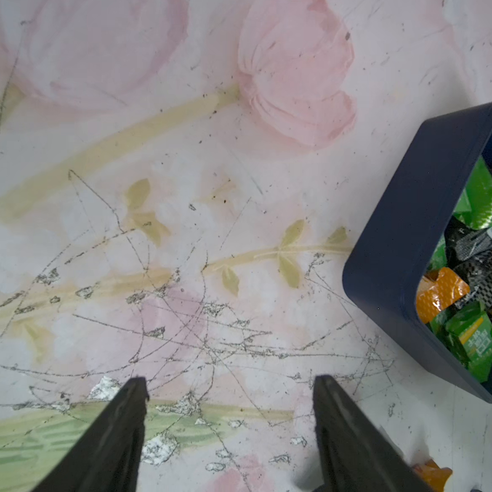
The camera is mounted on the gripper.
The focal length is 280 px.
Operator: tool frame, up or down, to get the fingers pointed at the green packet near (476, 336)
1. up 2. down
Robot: 2
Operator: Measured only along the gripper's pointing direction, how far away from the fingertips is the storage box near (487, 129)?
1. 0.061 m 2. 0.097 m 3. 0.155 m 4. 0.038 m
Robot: 3
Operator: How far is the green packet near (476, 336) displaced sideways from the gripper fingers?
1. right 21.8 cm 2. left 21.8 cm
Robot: 1
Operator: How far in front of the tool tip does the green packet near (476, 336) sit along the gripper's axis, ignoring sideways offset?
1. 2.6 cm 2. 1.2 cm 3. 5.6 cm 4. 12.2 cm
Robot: 4
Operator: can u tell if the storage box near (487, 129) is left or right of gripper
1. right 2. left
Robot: 1
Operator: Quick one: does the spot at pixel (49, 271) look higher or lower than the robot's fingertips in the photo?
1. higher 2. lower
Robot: 1
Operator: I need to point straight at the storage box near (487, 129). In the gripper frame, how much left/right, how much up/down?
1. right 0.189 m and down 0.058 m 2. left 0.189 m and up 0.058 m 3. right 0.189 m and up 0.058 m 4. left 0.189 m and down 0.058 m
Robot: 3
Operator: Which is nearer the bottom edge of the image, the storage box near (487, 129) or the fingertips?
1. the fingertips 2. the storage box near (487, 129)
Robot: 1
